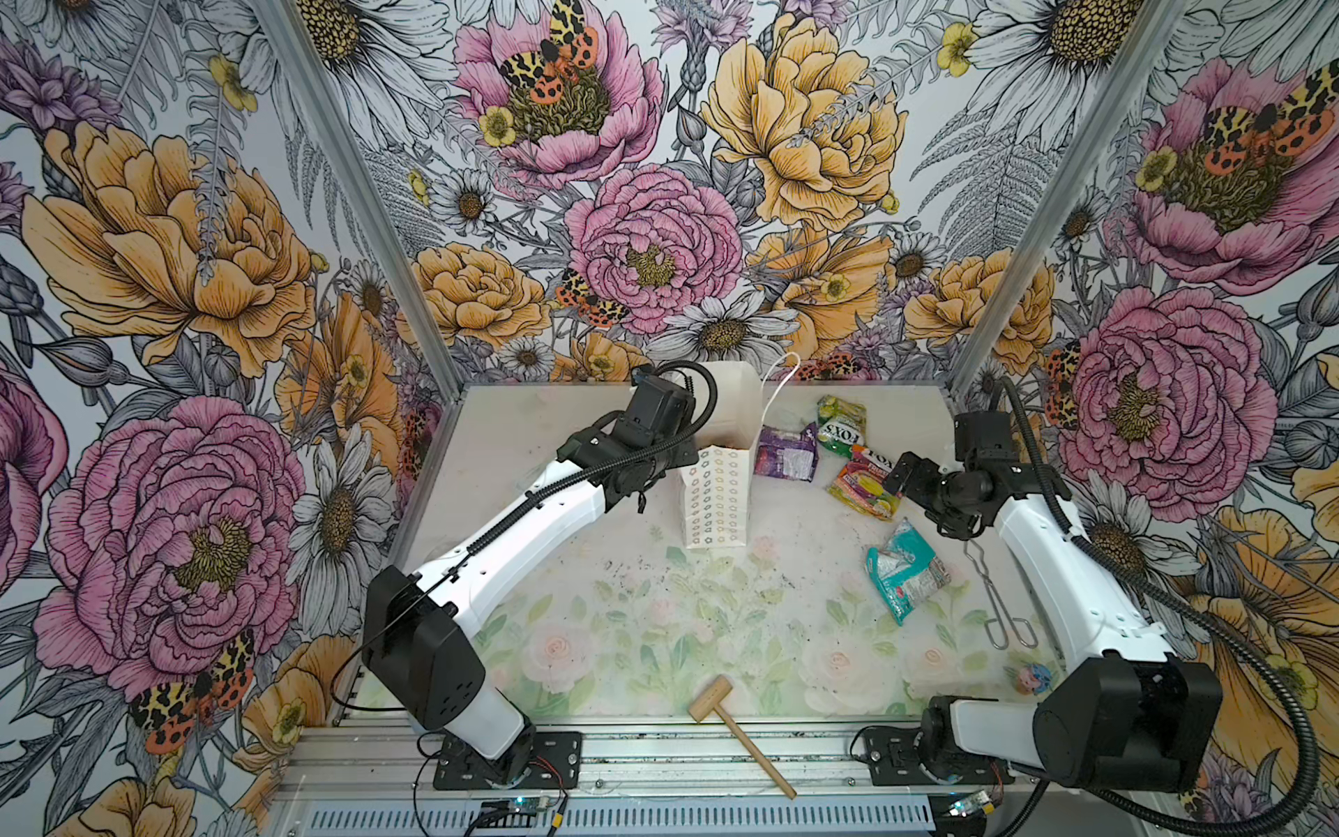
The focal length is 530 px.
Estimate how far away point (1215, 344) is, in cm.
67.6
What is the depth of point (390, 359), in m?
1.03
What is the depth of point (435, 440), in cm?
120.3
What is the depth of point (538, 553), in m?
0.50
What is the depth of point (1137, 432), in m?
0.79
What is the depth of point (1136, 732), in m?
0.43
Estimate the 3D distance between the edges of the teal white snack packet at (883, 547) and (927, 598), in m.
0.10
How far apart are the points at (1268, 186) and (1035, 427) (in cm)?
48.6
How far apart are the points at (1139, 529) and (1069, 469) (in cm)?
16.2
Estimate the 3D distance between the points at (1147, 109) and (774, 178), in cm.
53.6
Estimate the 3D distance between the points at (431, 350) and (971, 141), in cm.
110.8
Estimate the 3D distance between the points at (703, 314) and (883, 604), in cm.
66.2
